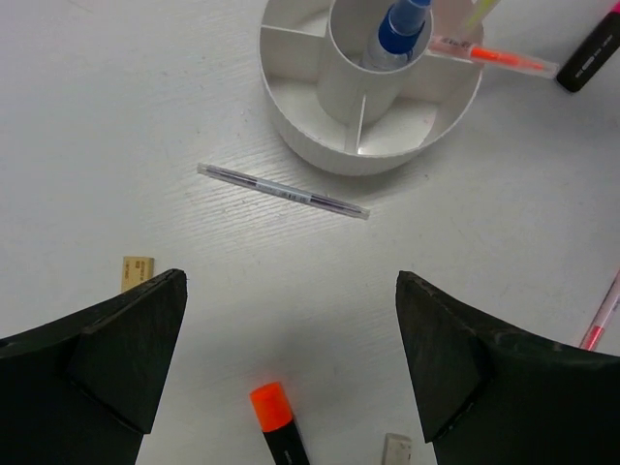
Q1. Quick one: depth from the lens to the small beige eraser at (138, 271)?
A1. About 32 cm

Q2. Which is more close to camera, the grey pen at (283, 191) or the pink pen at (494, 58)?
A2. The pink pen

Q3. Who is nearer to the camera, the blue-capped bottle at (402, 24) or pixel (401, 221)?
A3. The blue-capped bottle at (402, 24)

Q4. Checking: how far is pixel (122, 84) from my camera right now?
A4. About 33 cm

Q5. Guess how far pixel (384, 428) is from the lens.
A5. About 33 cm

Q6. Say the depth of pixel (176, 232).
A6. About 33 cm

